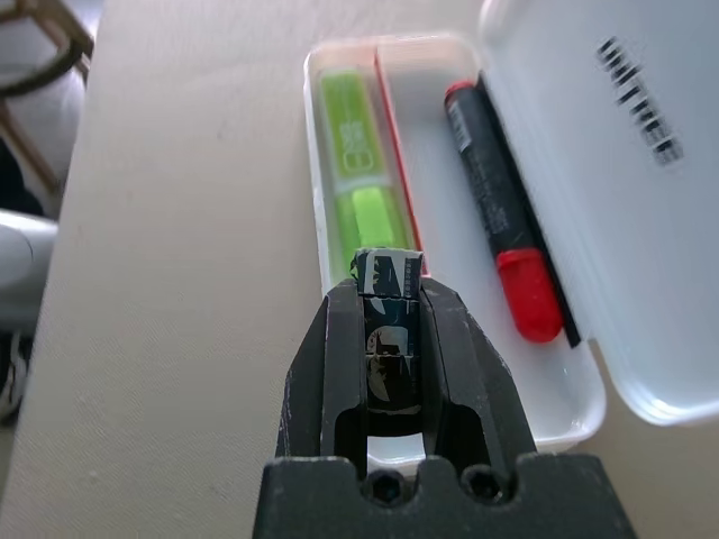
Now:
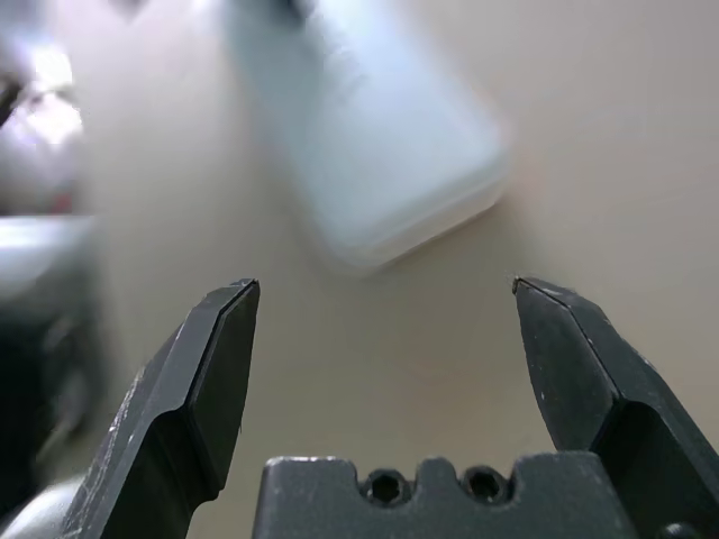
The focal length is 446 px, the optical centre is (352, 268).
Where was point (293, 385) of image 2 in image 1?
out of view
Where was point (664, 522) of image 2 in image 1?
on the gripper
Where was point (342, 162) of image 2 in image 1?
hidden
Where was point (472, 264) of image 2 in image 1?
hidden
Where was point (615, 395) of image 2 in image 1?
on the gripper
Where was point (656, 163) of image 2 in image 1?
out of view
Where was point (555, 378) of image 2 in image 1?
on the gripper
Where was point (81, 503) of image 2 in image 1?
on the gripper
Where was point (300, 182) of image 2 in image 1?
hidden
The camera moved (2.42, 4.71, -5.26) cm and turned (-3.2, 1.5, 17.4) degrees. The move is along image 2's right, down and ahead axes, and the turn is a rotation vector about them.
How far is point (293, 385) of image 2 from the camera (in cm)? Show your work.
Match in image 1: out of view, so can't triangulate
Depth: about 19.2 cm
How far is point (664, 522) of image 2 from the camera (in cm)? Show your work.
Match in image 1: it moves with the camera, so can't triangulate
Depth: about 7.0 cm
